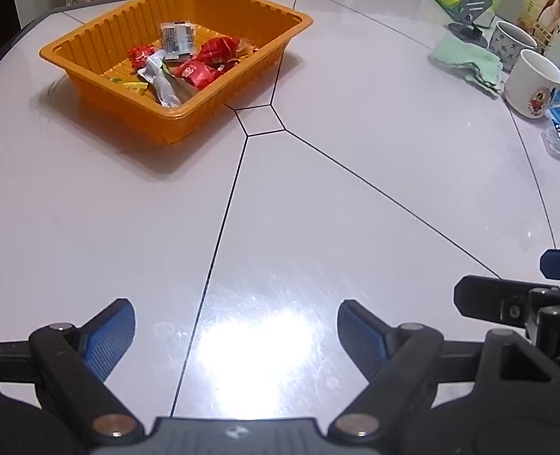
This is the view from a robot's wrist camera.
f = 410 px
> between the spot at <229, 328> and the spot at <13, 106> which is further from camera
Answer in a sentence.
The spot at <13, 106> lies farther out.
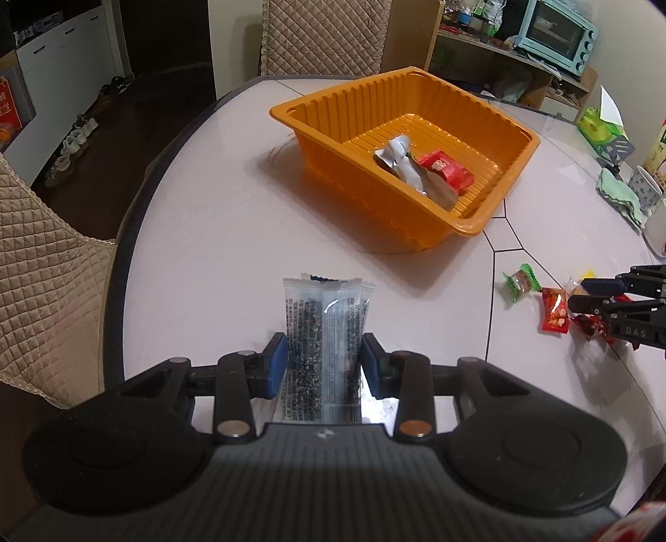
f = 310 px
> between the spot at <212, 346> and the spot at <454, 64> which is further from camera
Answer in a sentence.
The spot at <454, 64> lies farther out.
